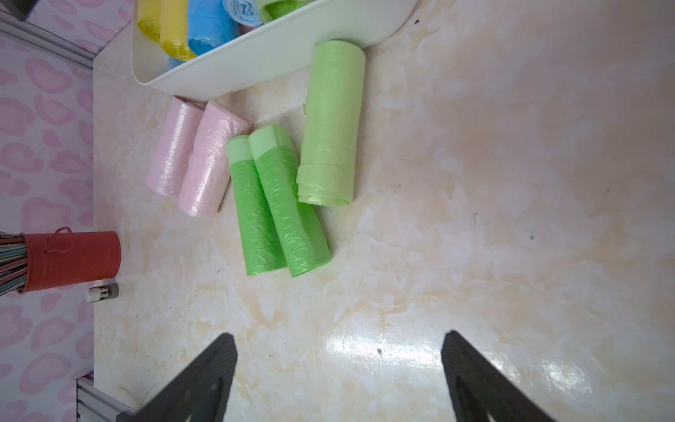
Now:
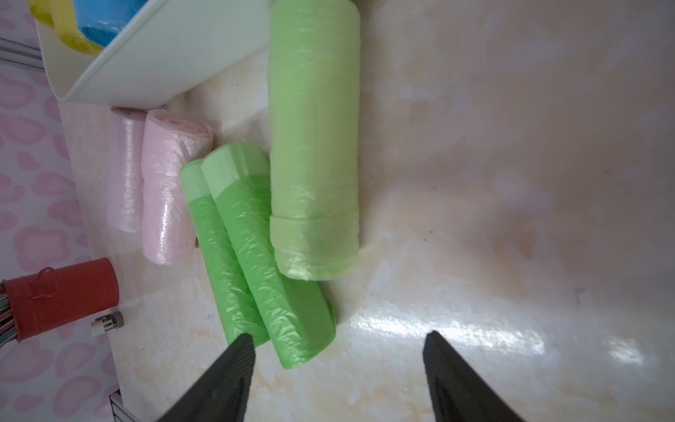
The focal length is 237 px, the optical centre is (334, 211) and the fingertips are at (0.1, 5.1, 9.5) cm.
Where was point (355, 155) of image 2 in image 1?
[356, 135]
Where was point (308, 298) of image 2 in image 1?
[315, 230]
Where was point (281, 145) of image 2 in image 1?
[313, 120]
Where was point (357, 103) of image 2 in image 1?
[360, 105]
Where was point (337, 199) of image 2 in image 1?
[344, 156]
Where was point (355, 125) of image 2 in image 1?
[358, 117]
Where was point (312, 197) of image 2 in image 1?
[330, 151]
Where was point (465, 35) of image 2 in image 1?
[422, 76]
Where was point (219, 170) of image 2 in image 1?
[263, 140]
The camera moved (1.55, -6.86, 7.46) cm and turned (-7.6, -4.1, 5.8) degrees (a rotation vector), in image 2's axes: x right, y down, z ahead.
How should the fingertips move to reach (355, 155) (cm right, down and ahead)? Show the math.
Match in image 1: (356, 135)
Lens distortion: small
Corrected for the turn = (356, 135) rotated by (7.6, 4.1, -5.8) degrees = (365, 95)
Shift in y = 95 - 155 = -60 px
Pixels from centre = 95 - 211 = -116 px
Depth = (focal length * move down - pixels from centre * move ahead) / shift = (237 * (-6.86) - (-116) * 7.46) / (-60) = (-1625.82 - (-865.36)) / (-60) = -760.46 / (-60) = 12.7 cm
Right of the camera: about 1.1 cm
Down from the camera: about -2.8 cm
From the fingertips = (right, down, depth) - fingertips = (1.1, -2.8, 12.7) - (0.1, 5.1, 9.5) = (1.0, -7.9, 3.2) cm
Is that point where the fingertips would close? no
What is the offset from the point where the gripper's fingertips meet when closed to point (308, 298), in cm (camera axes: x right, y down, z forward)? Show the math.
Match in image 1: (315, 230)
Lens distortion: small
Corrected for the turn = (315, 230) rotated by (7.6, 4.1, -5.8) degrees = (332, 199)
Shift in y = 199 - 298 = -99 px
Pixels from centre = 199 - 211 = -12 px
Depth = (focal length * move down - pixels from centre * move ahead) / shift = (237 * (-6.86) - (-12) * 7.46) / (-99) = (-1625.82 - (-89.52)) / (-99) = -1536.3 / (-99) = 15.5 cm
Right of the camera: about -1.7 cm
Down from the camera: about 5.3 cm
From the fingertips = (right, down, depth) - fingertips = (-1.7, 5.3, 15.5) - (0.1, 5.1, 9.5) = (-1.8, 0.2, 6.0) cm
Is that point where the fingertips would close? no
